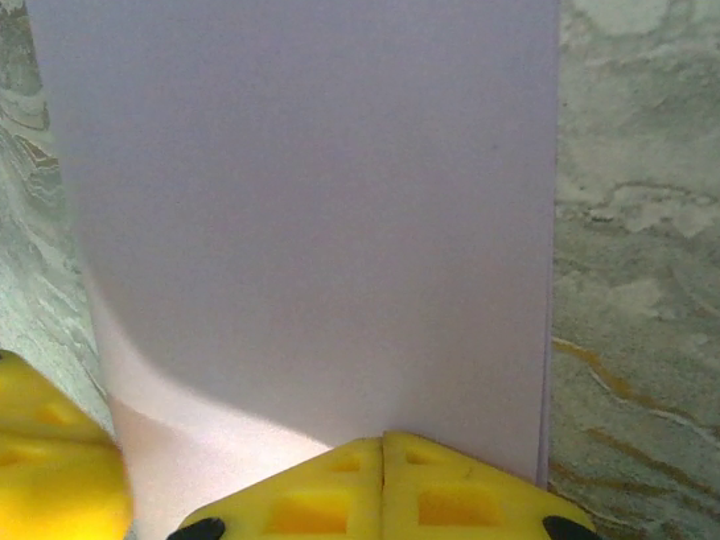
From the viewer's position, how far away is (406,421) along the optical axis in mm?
90

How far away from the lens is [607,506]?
7.1cm

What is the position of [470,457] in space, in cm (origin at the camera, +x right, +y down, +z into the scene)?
(1.8, 3.1, 8.3)

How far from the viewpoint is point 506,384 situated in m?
0.076

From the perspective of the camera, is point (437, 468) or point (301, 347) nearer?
point (437, 468)

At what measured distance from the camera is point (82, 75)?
0.134 m

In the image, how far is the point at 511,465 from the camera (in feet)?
0.259

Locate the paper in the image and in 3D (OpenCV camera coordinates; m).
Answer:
(311, 173), at (-0.009, -0.017, 0.091)

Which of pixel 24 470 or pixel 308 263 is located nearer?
pixel 24 470

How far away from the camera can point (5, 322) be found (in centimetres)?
22.4

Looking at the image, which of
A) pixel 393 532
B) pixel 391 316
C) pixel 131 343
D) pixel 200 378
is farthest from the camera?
pixel 131 343

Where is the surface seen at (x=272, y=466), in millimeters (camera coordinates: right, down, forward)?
(-20, 45, 119)

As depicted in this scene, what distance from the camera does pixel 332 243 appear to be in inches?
3.60

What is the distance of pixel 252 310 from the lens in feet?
0.361

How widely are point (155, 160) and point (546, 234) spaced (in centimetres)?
9.3

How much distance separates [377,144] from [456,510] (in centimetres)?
5.5

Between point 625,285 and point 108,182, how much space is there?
0.128m

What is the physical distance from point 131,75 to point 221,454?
9.5cm
